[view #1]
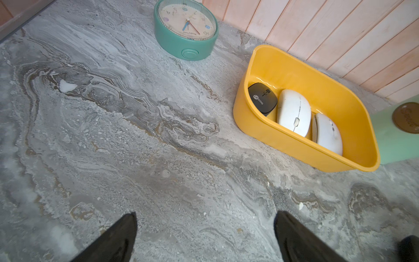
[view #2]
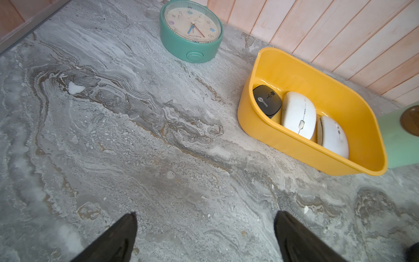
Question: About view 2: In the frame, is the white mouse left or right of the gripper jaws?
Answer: right

